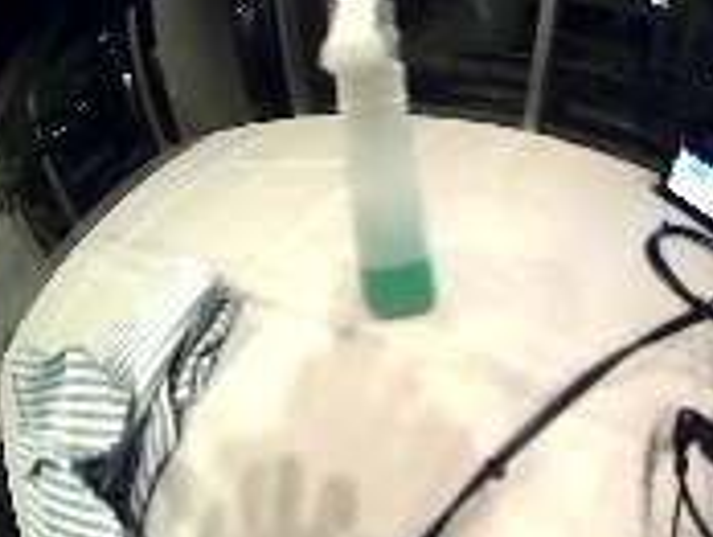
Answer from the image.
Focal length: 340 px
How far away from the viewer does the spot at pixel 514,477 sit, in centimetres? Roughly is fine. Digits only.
15

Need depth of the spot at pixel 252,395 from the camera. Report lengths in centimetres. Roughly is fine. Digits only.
23

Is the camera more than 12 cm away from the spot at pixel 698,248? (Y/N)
Y

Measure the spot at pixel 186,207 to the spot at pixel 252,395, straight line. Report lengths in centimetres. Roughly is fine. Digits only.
40

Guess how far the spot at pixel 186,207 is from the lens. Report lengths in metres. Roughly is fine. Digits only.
0.51

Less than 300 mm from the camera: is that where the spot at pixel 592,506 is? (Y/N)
Y

